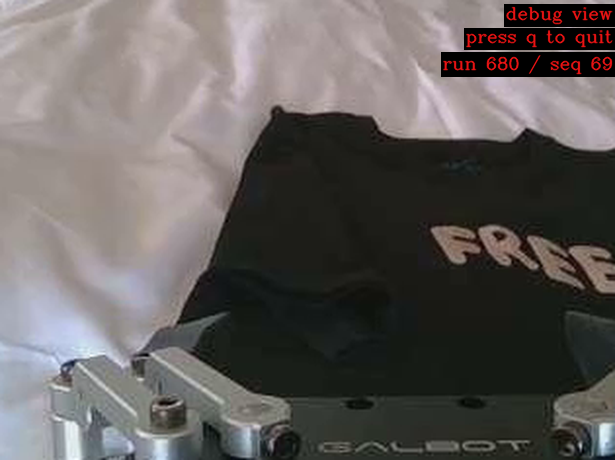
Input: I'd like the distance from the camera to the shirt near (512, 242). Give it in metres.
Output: Around 0.555 m.
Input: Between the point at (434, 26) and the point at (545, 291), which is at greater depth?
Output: The point at (434, 26).
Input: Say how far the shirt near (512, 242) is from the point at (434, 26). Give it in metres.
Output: Around 0.600 m.
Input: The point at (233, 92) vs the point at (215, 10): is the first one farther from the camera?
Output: No.
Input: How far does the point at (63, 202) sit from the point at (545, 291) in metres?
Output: Around 0.315 m.
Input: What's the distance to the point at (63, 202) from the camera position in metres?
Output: Around 0.479 m.
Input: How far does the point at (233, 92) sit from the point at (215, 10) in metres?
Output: Around 0.258 m.
